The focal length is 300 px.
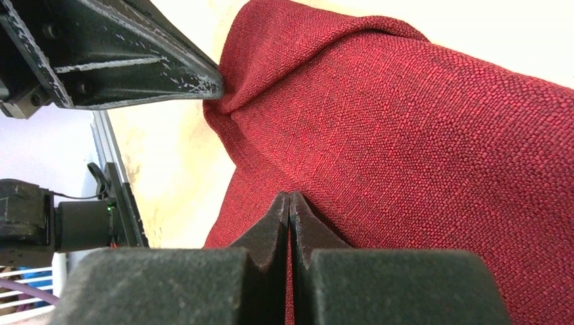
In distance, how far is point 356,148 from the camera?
11.7cm

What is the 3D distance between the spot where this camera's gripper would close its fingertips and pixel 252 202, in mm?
27

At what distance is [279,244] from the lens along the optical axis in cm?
8.5

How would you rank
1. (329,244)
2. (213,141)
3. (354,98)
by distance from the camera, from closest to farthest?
(329,244), (354,98), (213,141)

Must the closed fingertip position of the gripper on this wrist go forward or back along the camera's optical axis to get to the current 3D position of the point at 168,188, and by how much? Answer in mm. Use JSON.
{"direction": "forward", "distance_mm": 144}

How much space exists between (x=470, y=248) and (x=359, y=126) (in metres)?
0.055

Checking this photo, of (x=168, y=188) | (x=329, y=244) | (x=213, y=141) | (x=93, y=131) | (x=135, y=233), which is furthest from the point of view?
(x=93, y=131)

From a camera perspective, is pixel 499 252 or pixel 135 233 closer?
pixel 499 252

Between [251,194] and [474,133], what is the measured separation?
11.6 centimetres

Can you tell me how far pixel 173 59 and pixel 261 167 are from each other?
72 millimetres

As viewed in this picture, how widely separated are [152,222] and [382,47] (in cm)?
30.9

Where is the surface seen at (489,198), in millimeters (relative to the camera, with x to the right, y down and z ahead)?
(57, 9, 84)

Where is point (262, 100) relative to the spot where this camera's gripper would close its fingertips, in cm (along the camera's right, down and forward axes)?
(-1.4, -5.0, 0.4)

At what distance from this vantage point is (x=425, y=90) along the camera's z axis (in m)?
0.092

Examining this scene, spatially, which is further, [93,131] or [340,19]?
[93,131]

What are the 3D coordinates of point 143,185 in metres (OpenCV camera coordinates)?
(-0.181, 0.021, 0.355)

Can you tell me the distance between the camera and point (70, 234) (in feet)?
1.117

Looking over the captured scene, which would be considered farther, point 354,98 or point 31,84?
point 31,84

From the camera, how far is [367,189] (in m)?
0.115

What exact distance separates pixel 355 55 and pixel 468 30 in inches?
1.54

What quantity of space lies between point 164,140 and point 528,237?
1.002 ft

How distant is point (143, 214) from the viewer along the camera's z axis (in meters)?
0.348

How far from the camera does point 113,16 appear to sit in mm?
133

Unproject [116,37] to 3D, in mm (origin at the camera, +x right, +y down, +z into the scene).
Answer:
(-85, -63, 141)

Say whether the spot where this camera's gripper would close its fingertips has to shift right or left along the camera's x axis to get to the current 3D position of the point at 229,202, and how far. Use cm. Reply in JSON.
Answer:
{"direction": "left", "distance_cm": 3.7}

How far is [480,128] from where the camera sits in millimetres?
82

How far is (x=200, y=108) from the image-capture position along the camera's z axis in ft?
0.815
